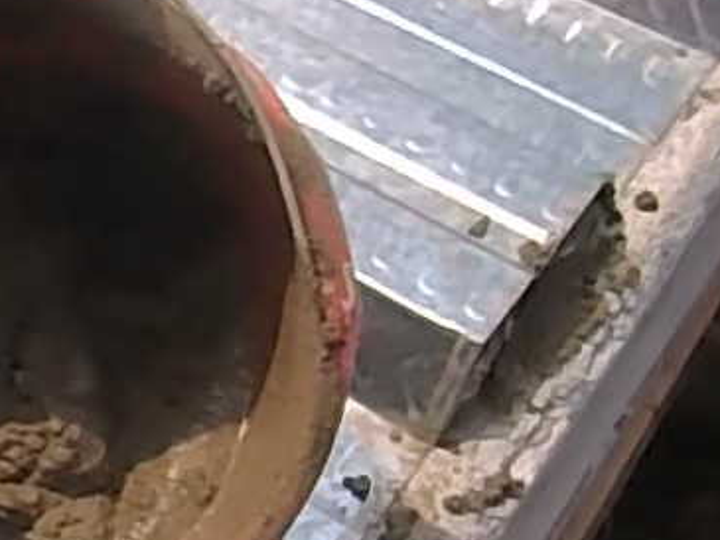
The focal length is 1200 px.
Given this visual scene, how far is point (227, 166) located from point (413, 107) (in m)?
0.155

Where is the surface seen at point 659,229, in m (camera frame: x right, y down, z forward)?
(0.163, -0.021, 0.676)

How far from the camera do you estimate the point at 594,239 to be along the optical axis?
66.7 cm

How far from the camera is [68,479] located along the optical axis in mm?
449

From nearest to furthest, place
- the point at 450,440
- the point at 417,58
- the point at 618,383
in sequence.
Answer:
the point at 450,440 < the point at 417,58 < the point at 618,383

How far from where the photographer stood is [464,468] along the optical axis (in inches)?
22.56

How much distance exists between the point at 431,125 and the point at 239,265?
0.577ft

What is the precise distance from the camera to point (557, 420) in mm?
608

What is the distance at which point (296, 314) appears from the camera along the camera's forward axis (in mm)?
432

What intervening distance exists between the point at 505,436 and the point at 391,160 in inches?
6.02

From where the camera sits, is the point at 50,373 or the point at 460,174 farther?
the point at 460,174

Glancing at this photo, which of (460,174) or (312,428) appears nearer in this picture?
(312,428)

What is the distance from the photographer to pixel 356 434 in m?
0.580

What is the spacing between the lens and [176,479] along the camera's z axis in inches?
18.03

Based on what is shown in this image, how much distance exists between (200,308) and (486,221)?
16.8 cm

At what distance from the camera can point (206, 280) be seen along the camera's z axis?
51.3 centimetres

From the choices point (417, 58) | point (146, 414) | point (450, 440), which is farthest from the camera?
point (417, 58)

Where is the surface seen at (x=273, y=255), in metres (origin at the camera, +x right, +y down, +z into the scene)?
(-0.036, -0.006, 0.500)

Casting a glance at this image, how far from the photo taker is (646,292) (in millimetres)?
658

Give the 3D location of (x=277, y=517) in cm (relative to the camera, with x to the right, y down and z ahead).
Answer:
(-3.0, 8.9, 42.6)

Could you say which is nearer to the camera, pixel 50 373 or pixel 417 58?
pixel 50 373

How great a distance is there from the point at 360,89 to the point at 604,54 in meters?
0.184

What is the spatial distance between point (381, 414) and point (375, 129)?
0.505ft
